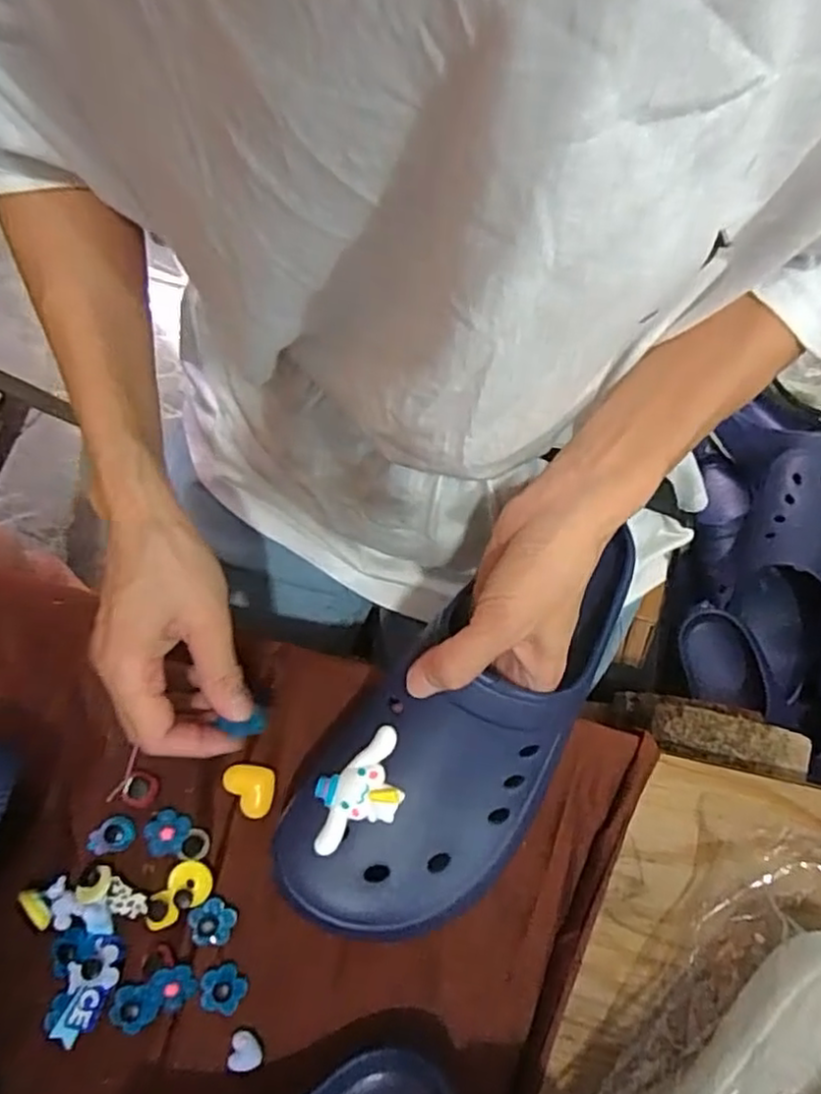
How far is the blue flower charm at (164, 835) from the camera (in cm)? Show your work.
Opposite edges: (168, 807), (168, 856)
Actual span ≈ 2.8 cm
Span in the image = 856 - 807 = 49 px
Focal length ≈ 700 px
Depth = focal length × actual span / span in the image = 700 × 2.8 / 49 = 40.0 cm
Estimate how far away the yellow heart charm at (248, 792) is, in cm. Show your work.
Opposite edges: (249, 764), (249, 819)
Actual span ≈ 3.2 cm
Span in the image = 819 - 764 = 55 px
Depth = focal length × actual span / span in the image = 700 × 3.2 / 55 = 40.7 cm
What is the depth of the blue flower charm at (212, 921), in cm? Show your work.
Opposite edges: (215, 895), (215, 947)
Actual span ≈ 2.9 cm
Span in the image = 947 - 895 = 52 px
Depth = focal length × actual span / span in the image = 700 × 2.9 / 52 = 39.0 cm
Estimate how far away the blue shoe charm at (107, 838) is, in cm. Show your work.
Opposite edges: (88, 835), (136, 835)
Actual span ≈ 2.7 cm
Span in the image = 136 - 88 = 48 px
Depth = focal length × actual span / span in the image = 700 × 2.7 / 48 = 39.4 cm
